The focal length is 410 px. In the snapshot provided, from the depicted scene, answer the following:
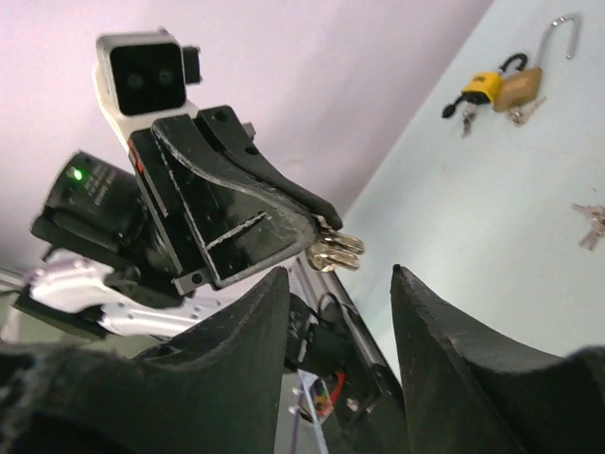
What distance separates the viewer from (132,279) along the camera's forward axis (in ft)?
1.099

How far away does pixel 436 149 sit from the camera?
60.0 cm

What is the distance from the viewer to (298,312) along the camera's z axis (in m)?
0.504

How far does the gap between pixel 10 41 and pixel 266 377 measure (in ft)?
2.361

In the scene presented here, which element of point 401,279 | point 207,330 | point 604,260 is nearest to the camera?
point 207,330

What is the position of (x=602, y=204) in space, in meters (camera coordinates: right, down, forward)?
(0.270, -0.020, 0.340)

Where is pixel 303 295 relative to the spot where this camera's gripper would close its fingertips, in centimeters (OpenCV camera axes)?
(-1.0, 10.6, 59.0)

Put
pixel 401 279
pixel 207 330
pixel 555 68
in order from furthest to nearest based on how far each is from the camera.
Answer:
pixel 555 68 > pixel 401 279 > pixel 207 330

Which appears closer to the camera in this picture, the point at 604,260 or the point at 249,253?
the point at 249,253

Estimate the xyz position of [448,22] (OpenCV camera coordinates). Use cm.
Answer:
(26.6, -37.3, 71.6)

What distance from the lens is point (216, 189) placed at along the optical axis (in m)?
0.232

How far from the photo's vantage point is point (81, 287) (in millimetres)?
440

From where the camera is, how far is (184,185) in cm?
23.3

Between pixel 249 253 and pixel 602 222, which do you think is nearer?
pixel 249 253

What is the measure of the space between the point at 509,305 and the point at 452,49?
0.550 meters

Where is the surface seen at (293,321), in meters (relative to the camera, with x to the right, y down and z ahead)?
(-0.010, 0.113, 0.493)

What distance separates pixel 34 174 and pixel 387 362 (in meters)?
0.620

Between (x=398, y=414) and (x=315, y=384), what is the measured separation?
0.180 m

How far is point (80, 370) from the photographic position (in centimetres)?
3.6

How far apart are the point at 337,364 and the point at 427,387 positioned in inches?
18.70

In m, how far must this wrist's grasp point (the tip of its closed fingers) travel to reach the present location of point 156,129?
0.142

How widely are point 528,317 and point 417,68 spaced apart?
1.772 feet

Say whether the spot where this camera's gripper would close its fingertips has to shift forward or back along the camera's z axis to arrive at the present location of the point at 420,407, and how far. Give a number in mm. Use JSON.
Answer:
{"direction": "back", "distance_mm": 63}

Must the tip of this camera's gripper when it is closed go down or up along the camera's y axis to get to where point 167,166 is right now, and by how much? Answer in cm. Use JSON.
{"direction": "up", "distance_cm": 5.1}

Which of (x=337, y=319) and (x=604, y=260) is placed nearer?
(x=604, y=260)

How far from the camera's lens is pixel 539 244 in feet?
1.240

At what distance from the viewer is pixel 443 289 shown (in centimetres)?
46.0
